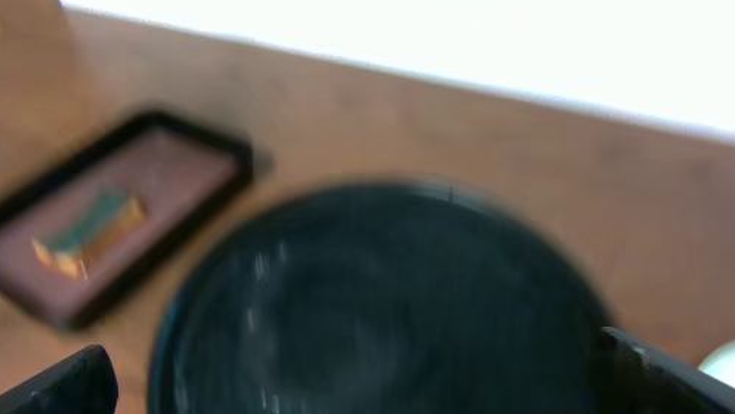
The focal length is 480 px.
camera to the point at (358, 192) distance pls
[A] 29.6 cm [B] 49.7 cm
B
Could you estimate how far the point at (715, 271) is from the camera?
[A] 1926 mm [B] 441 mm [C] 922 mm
B
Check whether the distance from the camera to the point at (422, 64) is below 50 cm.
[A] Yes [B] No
B
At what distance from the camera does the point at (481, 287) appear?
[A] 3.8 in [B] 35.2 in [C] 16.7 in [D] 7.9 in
C
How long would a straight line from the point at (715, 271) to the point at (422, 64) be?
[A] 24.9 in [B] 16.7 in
B
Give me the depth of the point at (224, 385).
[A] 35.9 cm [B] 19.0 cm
A
